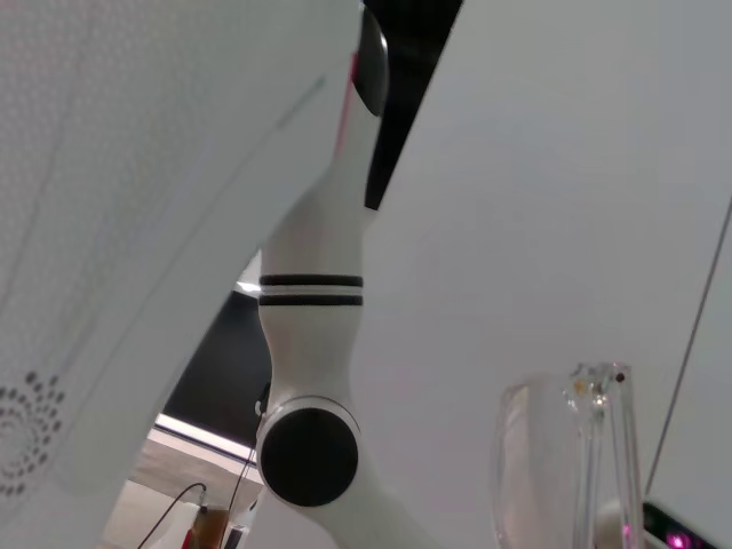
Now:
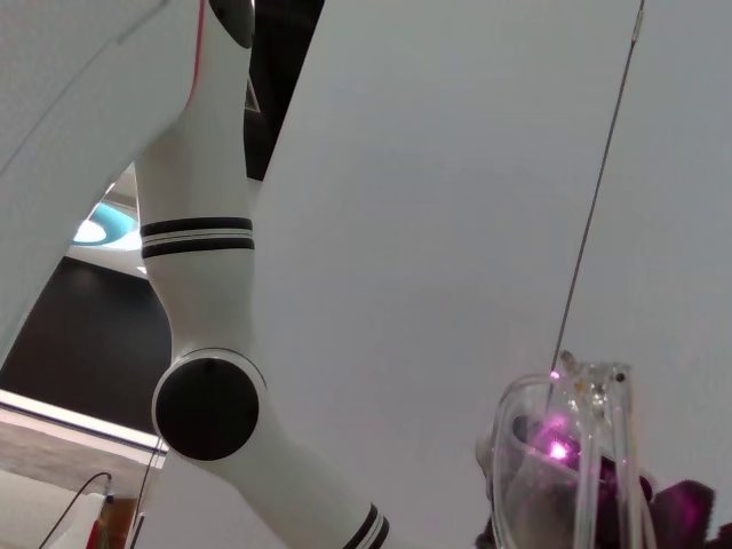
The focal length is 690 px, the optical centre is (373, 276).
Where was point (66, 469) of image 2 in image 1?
[161, 473]
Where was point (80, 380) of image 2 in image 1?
[180, 387]
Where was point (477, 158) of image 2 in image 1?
[592, 205]
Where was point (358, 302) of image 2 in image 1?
[462, 346]
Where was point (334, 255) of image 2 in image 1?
[439, 297]
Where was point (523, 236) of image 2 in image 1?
[638, 287]
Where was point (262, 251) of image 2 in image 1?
[369, 289]
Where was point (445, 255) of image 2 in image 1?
[553, 303]
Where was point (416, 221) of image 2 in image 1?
[525, 267]
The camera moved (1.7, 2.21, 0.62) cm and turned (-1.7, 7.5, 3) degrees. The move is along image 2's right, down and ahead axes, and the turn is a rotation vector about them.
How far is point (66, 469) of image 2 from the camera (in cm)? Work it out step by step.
Match in image 1: (161, 473)
Lens distortion: small
Without the rotation = (161, 473) rotated by (1.7, -7.5, -3) degrees = (71, 474)
Shift in x = 71 - 66 = 5 px, too small to triangulate
Depth: about 341.9 cm
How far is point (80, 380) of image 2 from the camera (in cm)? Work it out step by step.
Match in image 1: (180, 387)
Lens distortion: small
Without the rotation = (180, 387) rotated by (1.7, -7.5, -3) degrees = (85, 383)
Shift in x = 85 - 80 = 5 px, too small to triangulate
Depth: about 381.0 cm
